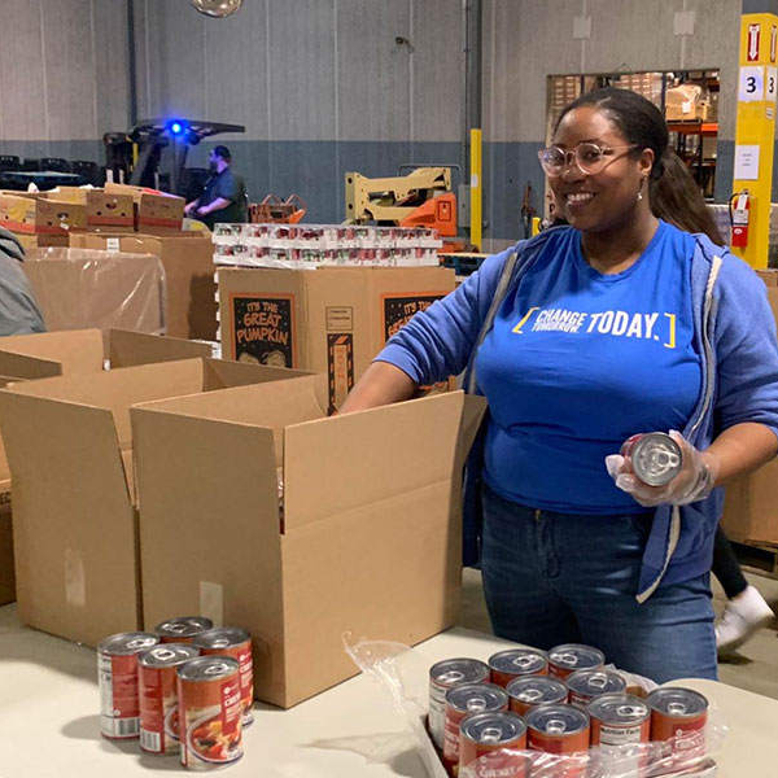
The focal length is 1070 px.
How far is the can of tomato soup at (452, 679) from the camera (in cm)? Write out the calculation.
Edge pixels: (486, 663), (432, 738)
Physical size ≈ 11.4 cm
Size in pixels = √((486 − 432)² + (738 − 663)²) = 92 px
Distance = focal length × physical size / size in pixels = 1070 × 11.4 / 92 = 132.6 cm
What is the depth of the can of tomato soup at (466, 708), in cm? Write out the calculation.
Edge pixels: (503, 689), (444, 762)
Physical size ≈ 10.8 cm
Size in pixels = √((503 − 444)² + (762 − 689)²) = 94 px
Distance = focal length × physical size / size in pixels = 1070 × 10.8 / 94 = 122.9 cm
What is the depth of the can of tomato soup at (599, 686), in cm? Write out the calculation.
Edge pixels: (568, 700), (624, 679)
Physical size ≈ 7.4 cm
Size in pixels = √((624 − 568)² + (700 − 679)²) = 60 px
Distance = focal length × physical size / size in pixels = 1070 × 7.4 / 60 = 132.0 cm
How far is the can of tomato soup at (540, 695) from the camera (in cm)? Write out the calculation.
Edge pixels: (508, 706), (567, 689)
Physical size ≈ 7.3 cm
Size in pixels = √((567 − 508)² + (706 − 689)²) = 61 px
Distance = focal length × physical size / size in pixels = 1070 × 7.3 / 61 = 128.0 cm
